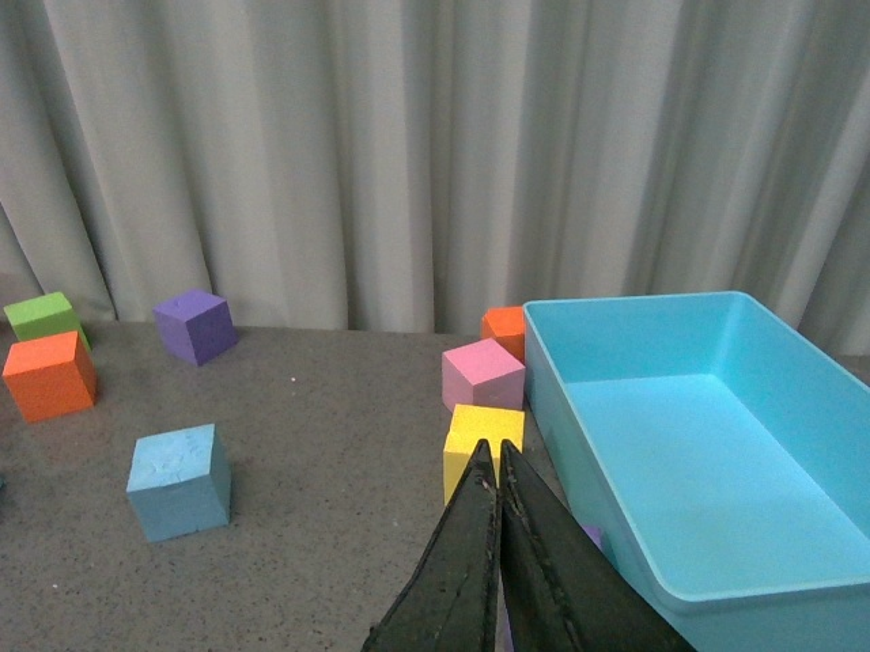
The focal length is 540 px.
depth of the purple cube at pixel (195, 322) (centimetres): 60.0
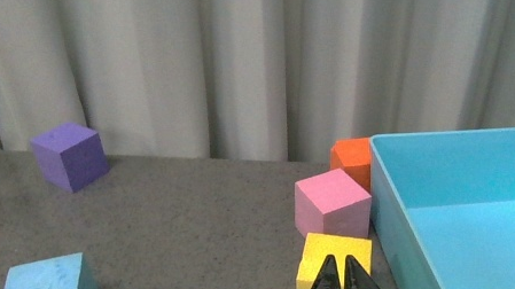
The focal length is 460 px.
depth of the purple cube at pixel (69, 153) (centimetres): 55.2
